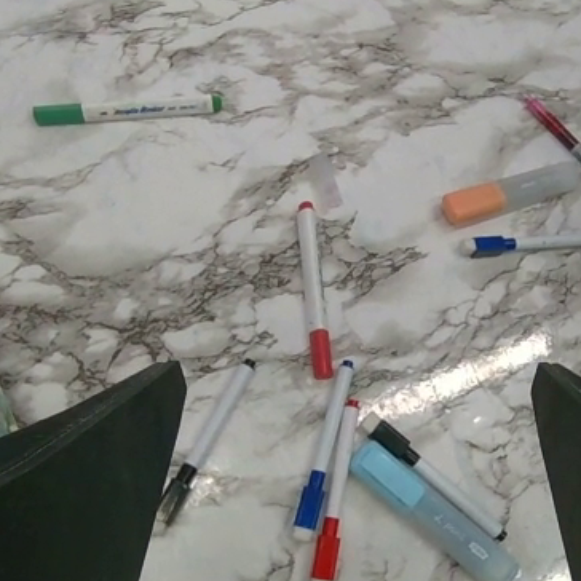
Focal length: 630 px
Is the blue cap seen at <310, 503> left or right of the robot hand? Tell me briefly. Left, that's it.
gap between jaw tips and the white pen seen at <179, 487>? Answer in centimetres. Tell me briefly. About 24.3 cm from the white pen seen at <179, 487>.
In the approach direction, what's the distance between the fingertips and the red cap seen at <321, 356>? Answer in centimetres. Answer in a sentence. That'd be 14.4 cm.
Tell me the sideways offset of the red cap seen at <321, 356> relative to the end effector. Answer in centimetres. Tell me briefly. About 3.3 cm to the left.
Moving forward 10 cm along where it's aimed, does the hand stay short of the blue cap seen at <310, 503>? No
